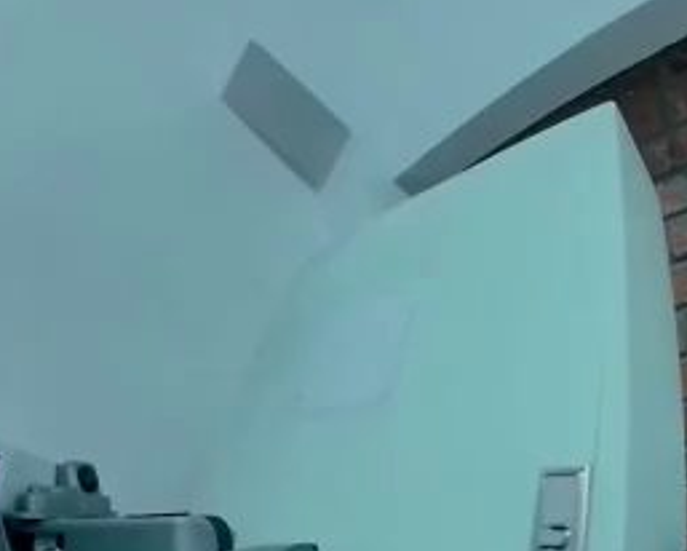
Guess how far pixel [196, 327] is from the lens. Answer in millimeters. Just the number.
577
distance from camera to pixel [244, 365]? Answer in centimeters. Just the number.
58.8
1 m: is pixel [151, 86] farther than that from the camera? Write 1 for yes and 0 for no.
0
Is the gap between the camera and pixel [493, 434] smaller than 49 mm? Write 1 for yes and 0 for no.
0
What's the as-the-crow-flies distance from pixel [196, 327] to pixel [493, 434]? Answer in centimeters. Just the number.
55.7
